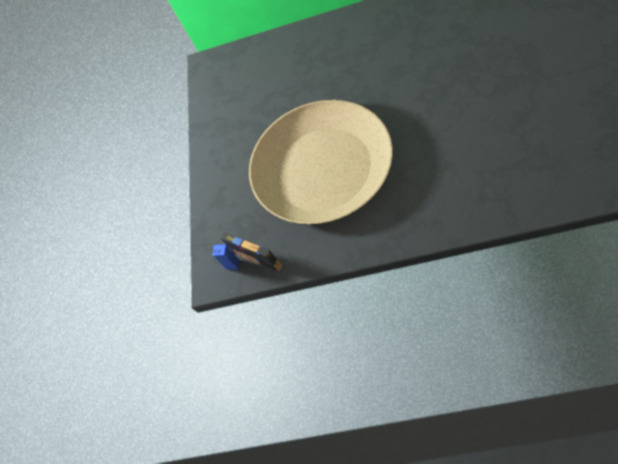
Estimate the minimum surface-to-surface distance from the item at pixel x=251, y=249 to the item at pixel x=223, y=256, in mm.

5

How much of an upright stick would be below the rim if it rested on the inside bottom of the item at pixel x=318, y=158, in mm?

32

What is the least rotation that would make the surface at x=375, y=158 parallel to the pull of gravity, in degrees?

62

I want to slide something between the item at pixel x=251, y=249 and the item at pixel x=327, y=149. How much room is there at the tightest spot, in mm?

67

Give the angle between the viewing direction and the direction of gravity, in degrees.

31

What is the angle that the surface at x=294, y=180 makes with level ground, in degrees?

0

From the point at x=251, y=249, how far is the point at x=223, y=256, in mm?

54

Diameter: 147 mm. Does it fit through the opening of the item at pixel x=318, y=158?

Yep.

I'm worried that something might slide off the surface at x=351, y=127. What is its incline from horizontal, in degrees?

28

